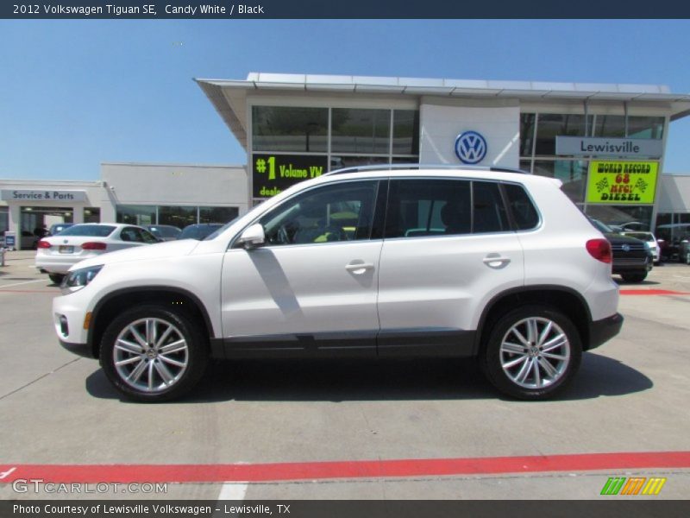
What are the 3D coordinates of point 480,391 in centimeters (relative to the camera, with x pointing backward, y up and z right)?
(-448, -122, 125)

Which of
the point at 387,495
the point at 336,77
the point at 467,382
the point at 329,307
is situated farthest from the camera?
the point at 336,77

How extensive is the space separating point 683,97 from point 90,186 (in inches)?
1247

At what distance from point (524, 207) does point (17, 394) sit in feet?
15.8

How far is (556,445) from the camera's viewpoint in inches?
135

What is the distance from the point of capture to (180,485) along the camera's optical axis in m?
2.90

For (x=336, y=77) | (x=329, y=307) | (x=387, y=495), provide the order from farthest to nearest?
(x=336, y=77) > (x=329, y=307) > (x=387, y=495)

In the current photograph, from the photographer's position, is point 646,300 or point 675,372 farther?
point 646,300

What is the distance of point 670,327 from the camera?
7434mm

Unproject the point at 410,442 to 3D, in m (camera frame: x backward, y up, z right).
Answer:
(-3.45, -1.30, 0.46)

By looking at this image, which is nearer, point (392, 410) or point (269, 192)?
point (392, 410)

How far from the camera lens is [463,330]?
4102mm

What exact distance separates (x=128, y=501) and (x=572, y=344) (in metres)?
3.54

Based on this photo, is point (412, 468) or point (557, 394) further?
point (557, 394)

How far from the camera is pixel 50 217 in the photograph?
33.1 metres

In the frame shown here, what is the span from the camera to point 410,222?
166 inches

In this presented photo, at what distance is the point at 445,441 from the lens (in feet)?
11.4

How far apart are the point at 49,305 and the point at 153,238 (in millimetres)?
4537

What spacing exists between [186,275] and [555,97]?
17.6 meters

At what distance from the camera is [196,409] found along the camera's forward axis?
404cm

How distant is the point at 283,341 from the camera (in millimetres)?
4039

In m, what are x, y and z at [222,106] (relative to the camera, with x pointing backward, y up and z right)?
(-19.16, 6.00, -4.84)

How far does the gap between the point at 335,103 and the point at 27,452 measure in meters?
15.9
